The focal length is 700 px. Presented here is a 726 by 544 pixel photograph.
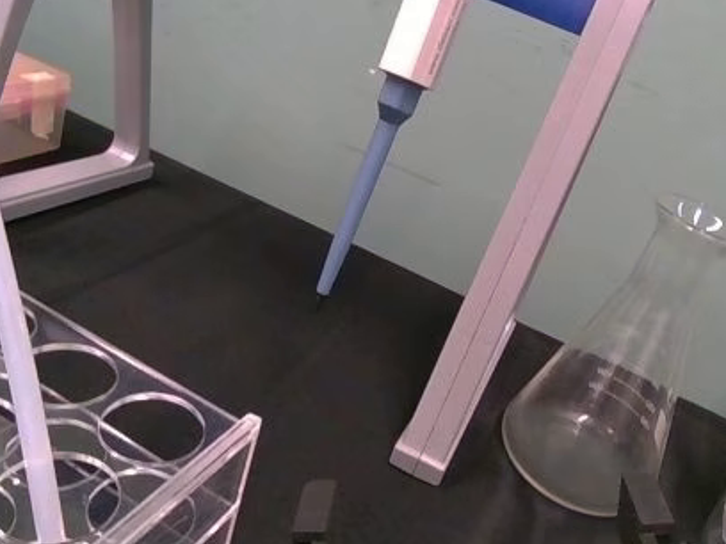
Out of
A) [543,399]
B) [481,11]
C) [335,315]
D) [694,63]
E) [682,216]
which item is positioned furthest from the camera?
[481,11]

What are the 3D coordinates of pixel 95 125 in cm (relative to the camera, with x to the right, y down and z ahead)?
(-20.8, -11.5, 56.7)

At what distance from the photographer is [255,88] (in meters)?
0.814

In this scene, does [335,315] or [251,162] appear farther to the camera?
[251,162]

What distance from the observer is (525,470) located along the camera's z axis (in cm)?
34.0

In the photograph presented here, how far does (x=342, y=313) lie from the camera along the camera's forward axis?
433mm

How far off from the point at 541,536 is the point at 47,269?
0.289m

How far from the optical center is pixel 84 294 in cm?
38.4

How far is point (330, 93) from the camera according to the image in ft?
2.544

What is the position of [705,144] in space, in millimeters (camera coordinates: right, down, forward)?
(320, -119, 623)

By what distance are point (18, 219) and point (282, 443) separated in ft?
0.724

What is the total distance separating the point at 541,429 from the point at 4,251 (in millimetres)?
241

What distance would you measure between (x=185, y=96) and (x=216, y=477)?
72.1 cm

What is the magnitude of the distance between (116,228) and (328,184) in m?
0.392

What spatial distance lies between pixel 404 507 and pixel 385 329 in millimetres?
136

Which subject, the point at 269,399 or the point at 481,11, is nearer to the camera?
the point at 269,399

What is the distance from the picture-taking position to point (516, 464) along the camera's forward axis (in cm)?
34.4

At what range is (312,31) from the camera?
758 mm

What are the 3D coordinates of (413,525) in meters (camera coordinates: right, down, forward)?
(0.022, 0.110, 0.304)

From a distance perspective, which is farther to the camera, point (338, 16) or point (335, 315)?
point (338, 16)

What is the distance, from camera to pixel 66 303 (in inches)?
14.75

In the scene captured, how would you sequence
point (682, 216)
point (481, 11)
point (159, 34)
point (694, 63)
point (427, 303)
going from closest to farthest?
point (682, 216)
point (427, 303)
point (694, 63)
point (481, 11)
point (159, 34)

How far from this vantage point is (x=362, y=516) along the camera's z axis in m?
0.302
